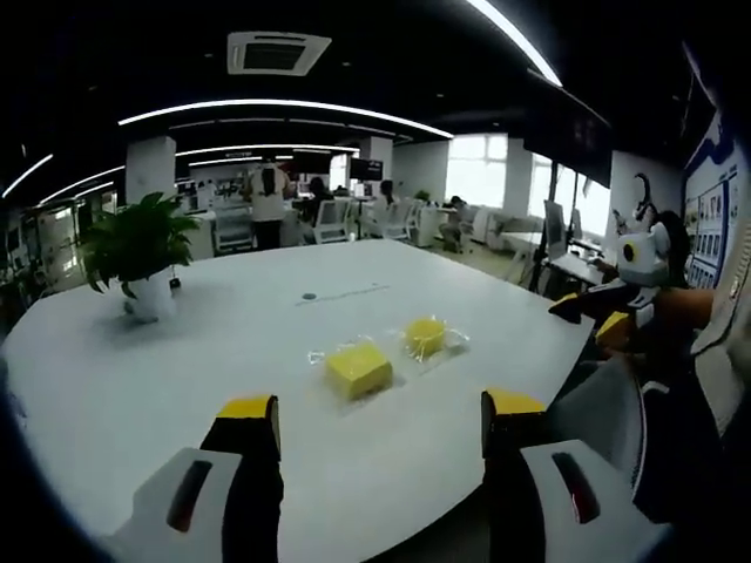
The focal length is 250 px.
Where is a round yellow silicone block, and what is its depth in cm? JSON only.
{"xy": [426, 333], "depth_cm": 47.6}
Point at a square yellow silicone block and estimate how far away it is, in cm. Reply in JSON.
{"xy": [358, 370], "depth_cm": 36.2}
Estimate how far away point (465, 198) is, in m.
5.426
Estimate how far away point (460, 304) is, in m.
0.687
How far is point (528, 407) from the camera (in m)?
0.074
